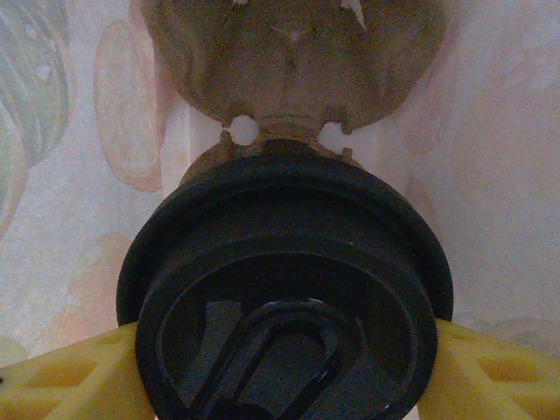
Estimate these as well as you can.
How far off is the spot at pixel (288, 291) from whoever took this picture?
7.4 centimetres.

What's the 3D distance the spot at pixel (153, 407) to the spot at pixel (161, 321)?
2.6 centimetres.

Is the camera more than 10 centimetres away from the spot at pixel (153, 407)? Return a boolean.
False

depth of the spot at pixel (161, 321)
7.2 centimetres.

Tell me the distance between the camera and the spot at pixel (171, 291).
7.0 centimetres.

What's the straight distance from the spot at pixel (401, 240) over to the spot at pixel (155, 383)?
6.8 centimetres.

